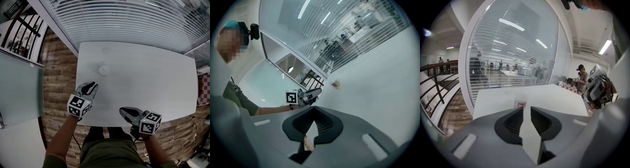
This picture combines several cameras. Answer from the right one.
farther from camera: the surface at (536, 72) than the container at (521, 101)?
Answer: yes
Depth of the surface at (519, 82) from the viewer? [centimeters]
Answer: 48.9cm
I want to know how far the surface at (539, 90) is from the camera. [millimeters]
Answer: 492mm
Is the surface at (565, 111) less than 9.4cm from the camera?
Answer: no
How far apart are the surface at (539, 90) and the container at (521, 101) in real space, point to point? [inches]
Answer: 13.9in
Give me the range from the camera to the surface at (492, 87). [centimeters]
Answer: 33.9cm
